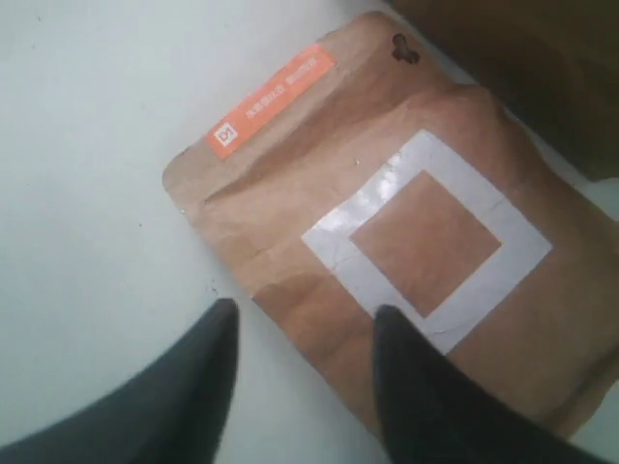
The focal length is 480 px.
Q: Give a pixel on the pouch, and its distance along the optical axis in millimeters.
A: (416, 221), 174 millimetres
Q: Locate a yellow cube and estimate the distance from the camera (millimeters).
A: I'd need a view that shows the yellow cube, and this one doesn't.
